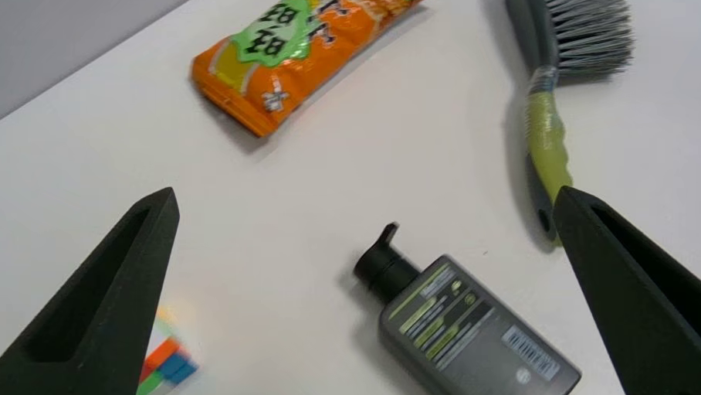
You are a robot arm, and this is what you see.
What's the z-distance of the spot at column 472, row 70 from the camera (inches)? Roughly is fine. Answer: 17 in.
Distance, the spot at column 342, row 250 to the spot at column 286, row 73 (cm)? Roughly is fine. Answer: 15 cm.
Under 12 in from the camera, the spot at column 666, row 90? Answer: No.
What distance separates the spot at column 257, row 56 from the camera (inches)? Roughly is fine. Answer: 16 in.
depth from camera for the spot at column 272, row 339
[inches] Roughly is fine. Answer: 13 in.
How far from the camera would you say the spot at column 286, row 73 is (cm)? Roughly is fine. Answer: 39 cm.
